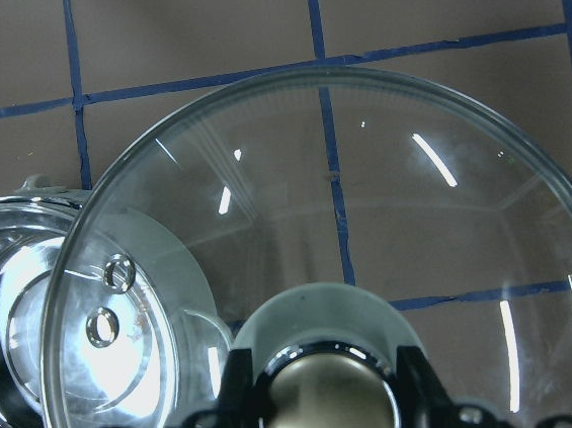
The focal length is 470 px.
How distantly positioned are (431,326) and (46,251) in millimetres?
350

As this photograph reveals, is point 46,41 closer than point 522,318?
No

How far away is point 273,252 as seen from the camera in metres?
0.429

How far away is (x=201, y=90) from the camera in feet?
1.485

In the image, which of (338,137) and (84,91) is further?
(84,91)

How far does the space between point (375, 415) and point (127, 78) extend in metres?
0.417

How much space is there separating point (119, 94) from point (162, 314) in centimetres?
26.4

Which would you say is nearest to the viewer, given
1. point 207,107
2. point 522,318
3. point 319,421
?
point 319,421

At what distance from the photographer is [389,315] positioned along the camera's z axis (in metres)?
0.159

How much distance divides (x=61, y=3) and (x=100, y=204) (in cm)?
36.1

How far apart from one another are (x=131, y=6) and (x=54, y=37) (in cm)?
8.4

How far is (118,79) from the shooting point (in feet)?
1.504

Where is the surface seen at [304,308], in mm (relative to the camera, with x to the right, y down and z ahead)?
(6, 32, 161)

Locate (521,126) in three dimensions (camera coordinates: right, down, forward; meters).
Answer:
(0.219, -0.081, 0.429)

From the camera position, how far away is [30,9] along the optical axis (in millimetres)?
465

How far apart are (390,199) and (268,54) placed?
7.15 inches

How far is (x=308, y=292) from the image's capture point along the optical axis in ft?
0.541

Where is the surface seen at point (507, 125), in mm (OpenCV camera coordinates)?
(93, -37, 193)

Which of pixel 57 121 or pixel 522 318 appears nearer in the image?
pixel 522 318

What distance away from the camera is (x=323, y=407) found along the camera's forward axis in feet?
0.446

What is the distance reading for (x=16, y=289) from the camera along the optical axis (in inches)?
16.43

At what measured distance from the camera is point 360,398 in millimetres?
135

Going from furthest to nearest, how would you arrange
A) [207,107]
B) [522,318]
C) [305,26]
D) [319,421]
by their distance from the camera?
[305,26]
[522,318]
[207,107]
[319,421]
